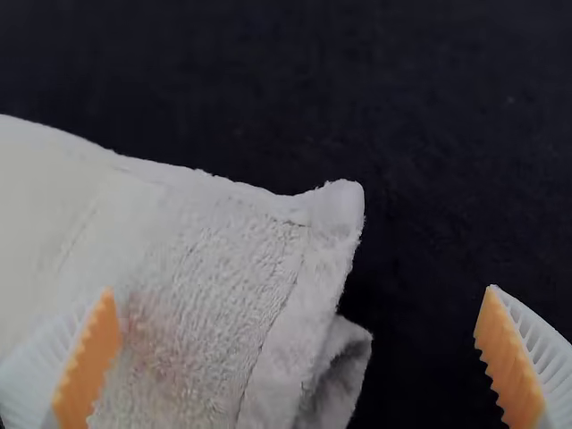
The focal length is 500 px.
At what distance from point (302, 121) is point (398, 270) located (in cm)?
6.1

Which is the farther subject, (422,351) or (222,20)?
(222,20)

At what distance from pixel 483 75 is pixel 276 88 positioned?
0.075 meters

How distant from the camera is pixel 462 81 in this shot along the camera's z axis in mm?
154

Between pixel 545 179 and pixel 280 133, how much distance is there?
9.0cm

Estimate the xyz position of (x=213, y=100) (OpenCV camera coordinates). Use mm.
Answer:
(-30, -47, 178)

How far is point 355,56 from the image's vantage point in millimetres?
169

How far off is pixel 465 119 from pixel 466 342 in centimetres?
7.2

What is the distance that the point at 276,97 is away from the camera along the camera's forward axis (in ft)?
0.560

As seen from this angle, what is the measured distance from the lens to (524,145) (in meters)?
0.140

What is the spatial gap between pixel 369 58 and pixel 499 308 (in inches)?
3.99

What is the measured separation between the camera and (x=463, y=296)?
0.131 meters

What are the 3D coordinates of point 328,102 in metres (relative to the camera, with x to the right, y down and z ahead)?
(0.012, -0.042, 0.164)

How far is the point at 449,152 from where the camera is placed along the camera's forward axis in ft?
0.482

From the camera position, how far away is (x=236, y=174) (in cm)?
16.3

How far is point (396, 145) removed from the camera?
0.500ft

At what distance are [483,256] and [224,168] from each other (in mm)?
89

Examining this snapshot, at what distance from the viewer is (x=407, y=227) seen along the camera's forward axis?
0.143 metres

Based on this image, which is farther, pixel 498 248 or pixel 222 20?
pixel 222 20

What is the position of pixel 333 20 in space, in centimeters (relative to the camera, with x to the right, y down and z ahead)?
(1.6, -8.0, 17.8)
